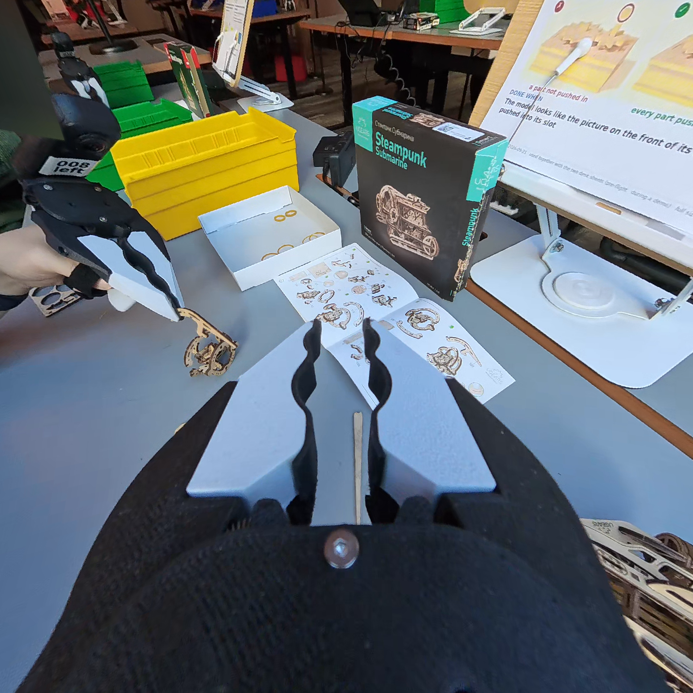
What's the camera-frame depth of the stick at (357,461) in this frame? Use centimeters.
25.8
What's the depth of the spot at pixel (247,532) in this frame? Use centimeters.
5.2
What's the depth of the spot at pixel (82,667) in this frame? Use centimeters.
3.9
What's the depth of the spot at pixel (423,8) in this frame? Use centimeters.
174.0
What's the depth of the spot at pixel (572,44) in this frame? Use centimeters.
23.0
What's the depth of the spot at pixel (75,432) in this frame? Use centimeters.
29.8
